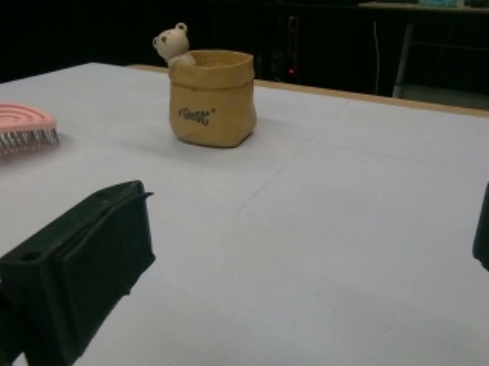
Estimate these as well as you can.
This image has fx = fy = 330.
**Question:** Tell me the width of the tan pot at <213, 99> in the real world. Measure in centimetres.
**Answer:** approximately 7.8 centimetres

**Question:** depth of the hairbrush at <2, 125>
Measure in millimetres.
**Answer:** approximately 274 millimetres

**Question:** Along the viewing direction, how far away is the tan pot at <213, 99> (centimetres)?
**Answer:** approximately 29.2 centimetres

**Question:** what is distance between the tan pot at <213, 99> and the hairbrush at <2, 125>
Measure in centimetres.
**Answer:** approximately 17.5 centimetres

